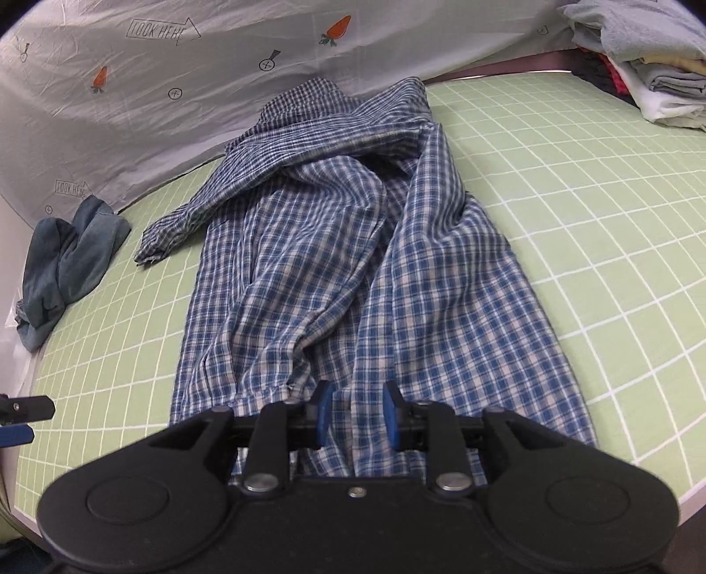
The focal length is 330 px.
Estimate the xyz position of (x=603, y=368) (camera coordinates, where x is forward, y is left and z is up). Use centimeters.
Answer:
(16.1, -15.0, -3.8)

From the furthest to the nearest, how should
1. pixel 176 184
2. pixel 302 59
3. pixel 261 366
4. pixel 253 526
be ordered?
pixel 176 184 → pixel 302 59 → pixel 261 366 → pixel 253 526

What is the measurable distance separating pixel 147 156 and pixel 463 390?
29.21 inches

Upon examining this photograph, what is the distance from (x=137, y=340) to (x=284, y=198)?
0.219m

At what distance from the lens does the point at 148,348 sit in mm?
283

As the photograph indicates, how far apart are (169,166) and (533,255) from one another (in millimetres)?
680

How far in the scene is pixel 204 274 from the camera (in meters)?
0.295

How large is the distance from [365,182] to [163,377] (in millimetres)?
247

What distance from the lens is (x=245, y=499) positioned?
5.2 cm

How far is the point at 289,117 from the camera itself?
0.477m

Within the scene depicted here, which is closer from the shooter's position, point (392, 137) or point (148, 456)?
point (148, 456)

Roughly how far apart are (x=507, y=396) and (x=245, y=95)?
24.91 inches

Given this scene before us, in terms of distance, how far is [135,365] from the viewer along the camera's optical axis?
0.274 m

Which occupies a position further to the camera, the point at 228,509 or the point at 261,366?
the point at 261,366

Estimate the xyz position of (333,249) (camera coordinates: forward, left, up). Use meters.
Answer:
(0.227, 0.019, 0.040)

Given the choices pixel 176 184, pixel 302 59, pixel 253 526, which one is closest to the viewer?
pixel 253 526

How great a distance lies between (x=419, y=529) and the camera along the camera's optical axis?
4.5 centimetres

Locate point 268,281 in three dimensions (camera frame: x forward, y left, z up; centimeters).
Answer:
(20.6, 5.9, 1.7)

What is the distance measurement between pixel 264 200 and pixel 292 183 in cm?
3.3

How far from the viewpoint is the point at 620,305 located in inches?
7.05

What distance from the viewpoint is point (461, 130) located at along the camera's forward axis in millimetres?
367

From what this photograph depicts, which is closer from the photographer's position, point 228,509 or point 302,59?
point 228,509

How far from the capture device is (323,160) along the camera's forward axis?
0.286 metres
